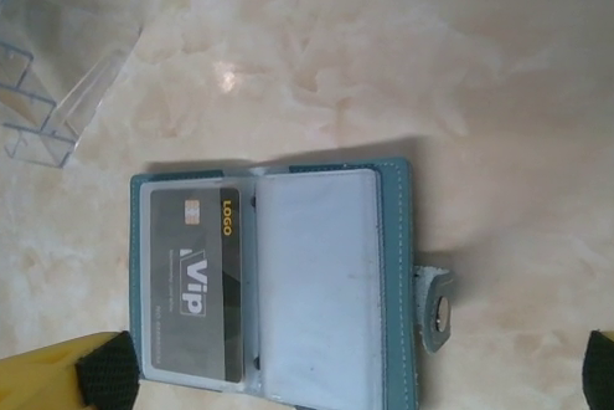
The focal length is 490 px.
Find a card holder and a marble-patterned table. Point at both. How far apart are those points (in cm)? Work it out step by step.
Card holder: pixel (396, 296), depth ≈ 18.0 cm
Marble-patterned table: pixel (558, 31), depth ≈ 17.1 cm
Offset in the image plane ≈ 11.1 cm
Depth offset = 18.0 − 17.1 = 0.9 cm
Total distance = √(offset in the image plane² + depth offset²) = √(11.1² + 0.9²) = 11.1 cm
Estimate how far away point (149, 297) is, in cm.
23.7
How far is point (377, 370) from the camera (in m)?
0.186
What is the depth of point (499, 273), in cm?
17.7
